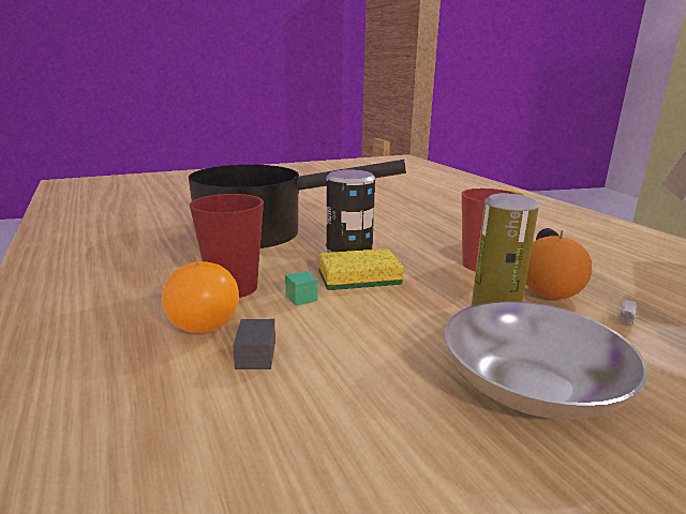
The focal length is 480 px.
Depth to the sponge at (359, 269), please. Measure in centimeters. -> 59.2 cm.
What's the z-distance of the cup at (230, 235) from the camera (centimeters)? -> Around 53.0 cm.
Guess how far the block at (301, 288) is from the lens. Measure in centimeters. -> The camera is 54.9 cm from the block at (301, 288).
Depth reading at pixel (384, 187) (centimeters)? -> It's 109.3 cm away.
